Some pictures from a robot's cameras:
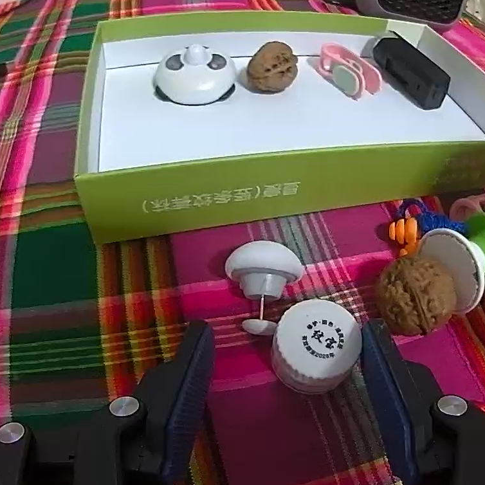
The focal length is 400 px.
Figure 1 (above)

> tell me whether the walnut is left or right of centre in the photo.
right
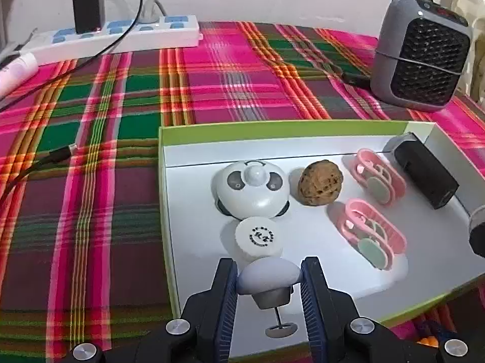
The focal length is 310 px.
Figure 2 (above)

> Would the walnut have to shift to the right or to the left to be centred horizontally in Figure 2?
left
